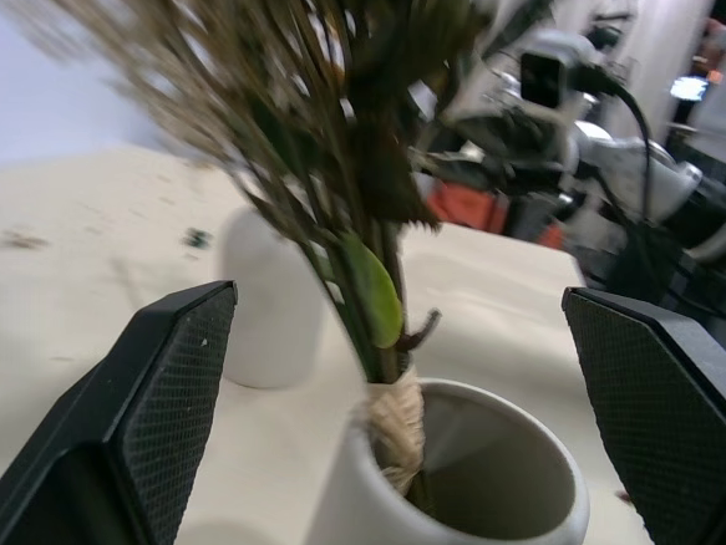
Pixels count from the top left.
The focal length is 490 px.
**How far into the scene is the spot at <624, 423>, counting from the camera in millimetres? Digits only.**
78

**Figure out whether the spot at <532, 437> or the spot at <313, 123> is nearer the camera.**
spot at <313, 123>

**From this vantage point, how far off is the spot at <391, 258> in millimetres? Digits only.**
127

